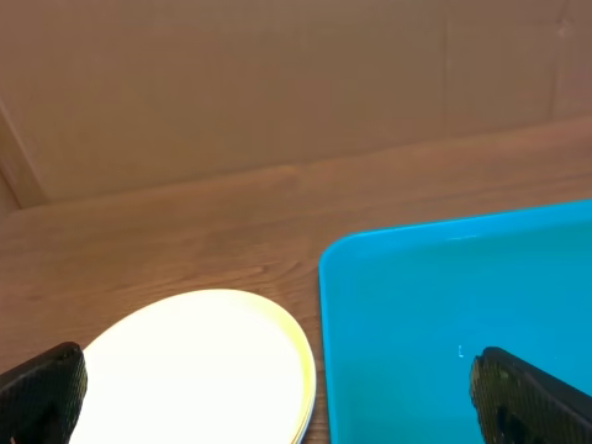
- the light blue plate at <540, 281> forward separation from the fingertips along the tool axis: 191 mm
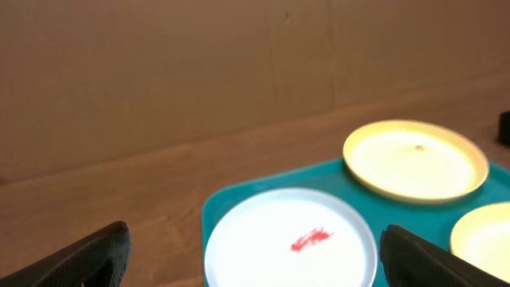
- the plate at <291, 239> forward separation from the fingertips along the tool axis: 160 mm
